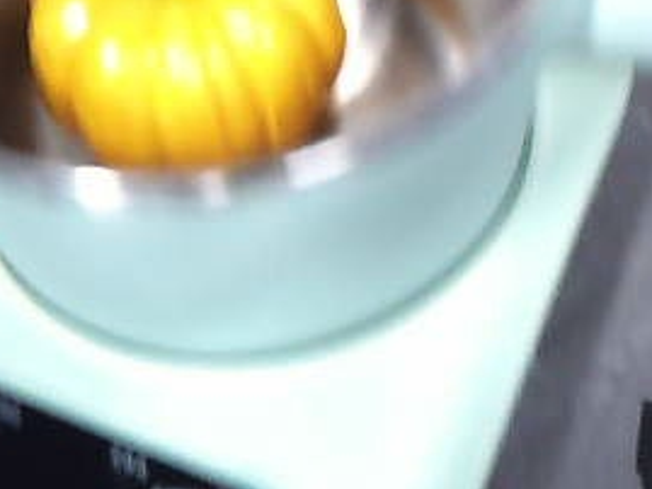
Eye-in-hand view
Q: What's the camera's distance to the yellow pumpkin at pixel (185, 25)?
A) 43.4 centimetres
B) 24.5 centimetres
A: B
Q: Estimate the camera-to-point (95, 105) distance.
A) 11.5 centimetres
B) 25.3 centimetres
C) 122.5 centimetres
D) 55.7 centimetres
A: B
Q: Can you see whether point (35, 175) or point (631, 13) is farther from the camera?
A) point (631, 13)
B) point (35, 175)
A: A
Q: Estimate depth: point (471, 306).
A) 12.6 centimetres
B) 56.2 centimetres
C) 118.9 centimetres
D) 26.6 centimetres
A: D
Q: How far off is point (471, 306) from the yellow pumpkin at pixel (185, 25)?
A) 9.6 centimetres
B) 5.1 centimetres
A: A
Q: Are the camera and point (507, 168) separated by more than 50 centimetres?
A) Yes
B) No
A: B
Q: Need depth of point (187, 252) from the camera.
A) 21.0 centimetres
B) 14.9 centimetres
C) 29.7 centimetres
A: A
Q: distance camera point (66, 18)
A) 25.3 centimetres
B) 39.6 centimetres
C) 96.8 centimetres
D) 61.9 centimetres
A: A
